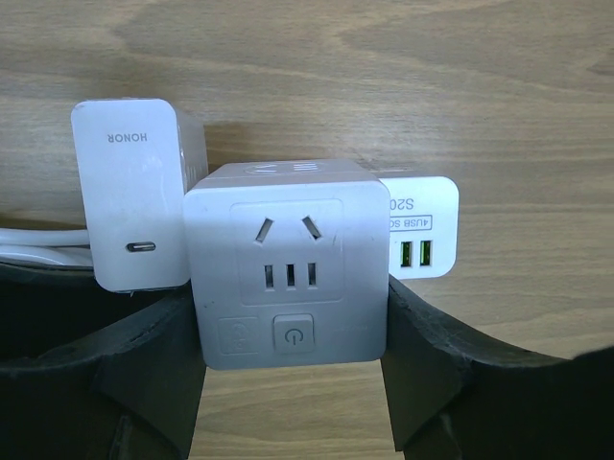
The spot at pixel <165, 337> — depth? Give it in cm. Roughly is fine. 9
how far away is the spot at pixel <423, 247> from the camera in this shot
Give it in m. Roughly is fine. 0.17
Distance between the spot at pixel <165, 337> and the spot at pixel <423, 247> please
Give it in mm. 114
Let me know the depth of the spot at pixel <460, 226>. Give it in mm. 207
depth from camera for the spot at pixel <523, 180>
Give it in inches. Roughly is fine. 8
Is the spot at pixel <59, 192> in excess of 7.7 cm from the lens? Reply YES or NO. YES
